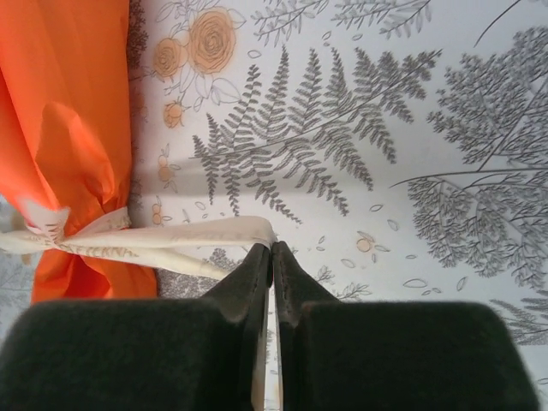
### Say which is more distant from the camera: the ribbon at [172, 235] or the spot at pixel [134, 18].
the spot at pixel [134, 18]

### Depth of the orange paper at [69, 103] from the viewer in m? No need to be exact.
around 0.21 m

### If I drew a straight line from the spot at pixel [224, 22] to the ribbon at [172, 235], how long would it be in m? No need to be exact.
around 0.14 m

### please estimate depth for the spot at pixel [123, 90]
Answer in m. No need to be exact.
around 0.24 m

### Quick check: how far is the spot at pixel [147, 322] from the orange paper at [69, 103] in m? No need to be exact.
around 0.23 m

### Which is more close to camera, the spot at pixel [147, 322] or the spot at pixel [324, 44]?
the spot at pixel [147, 322]

